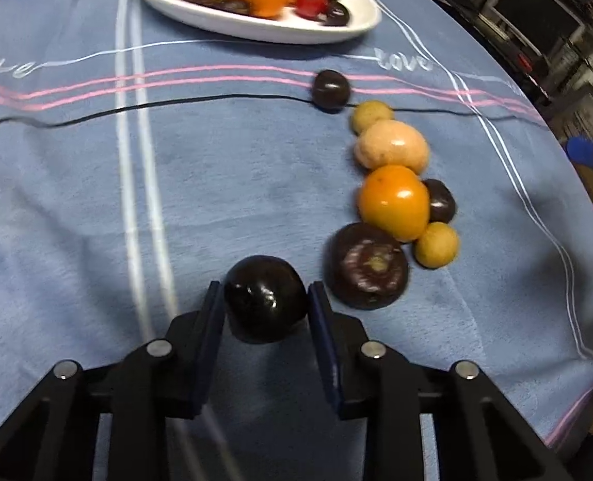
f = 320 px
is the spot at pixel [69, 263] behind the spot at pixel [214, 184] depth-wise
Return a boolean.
false
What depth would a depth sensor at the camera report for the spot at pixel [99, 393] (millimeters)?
Close to 62 mm.
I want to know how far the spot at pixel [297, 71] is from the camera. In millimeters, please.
It's roughly 217 mm from the lens.
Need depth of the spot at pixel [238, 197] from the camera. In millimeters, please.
Looks like 160 mm.
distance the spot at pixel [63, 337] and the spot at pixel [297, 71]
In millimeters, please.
Best guess: 229 mm.
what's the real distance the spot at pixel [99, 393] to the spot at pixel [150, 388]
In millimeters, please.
Roughly 16 mm in a straight line.
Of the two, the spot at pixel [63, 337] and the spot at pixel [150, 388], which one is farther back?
That's the spot at pixel [63, 337].
